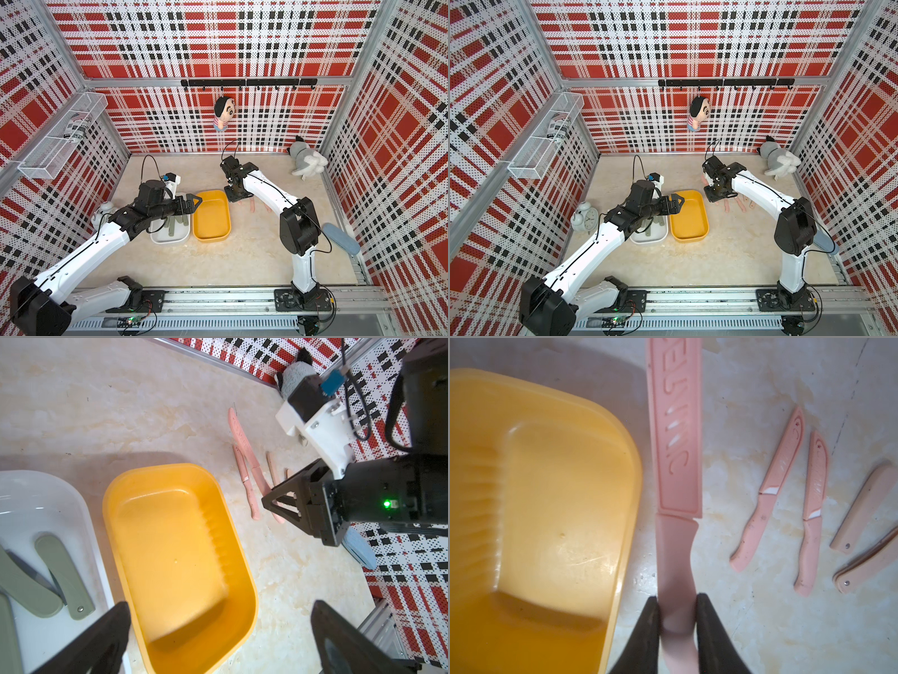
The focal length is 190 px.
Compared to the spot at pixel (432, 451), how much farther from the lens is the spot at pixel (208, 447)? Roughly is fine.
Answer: About 27 centimetres
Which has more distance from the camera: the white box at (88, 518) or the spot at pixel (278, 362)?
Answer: The spot at pixel (278, 362)
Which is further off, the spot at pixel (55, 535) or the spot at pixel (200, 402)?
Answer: The spot at pixel (200, 402)
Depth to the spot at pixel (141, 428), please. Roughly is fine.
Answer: About 32 centimetres
